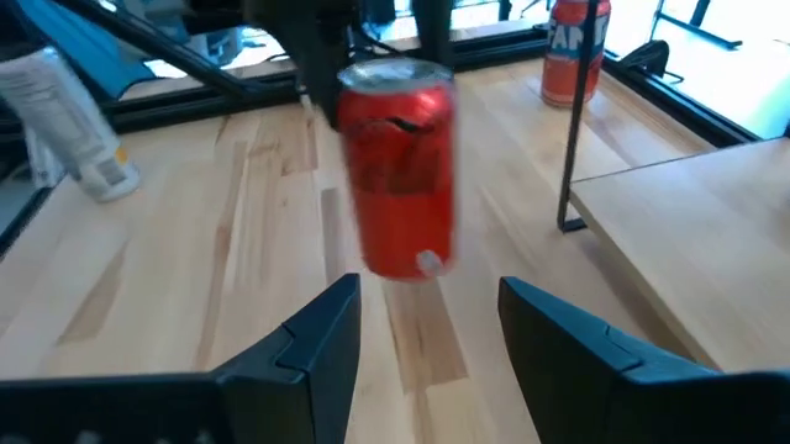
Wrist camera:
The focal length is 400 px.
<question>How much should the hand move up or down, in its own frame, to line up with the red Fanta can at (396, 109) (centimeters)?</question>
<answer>Up: 4.0 centimeters</answer>
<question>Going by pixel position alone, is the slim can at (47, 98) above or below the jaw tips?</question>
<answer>Above</answer>
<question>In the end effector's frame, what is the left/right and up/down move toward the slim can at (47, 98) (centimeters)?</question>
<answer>Left: 33.8 centimeters / up: 3.6 centimeters</answer>
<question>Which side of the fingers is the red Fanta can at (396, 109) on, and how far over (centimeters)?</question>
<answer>Left: 1.3 centimeters</answer>
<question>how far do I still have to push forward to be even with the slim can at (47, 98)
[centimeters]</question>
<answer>28.6 centimeters</answer>
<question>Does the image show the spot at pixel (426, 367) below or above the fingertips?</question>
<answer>Below</answer>
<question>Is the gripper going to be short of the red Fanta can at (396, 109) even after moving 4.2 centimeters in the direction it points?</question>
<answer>Yep</answer>
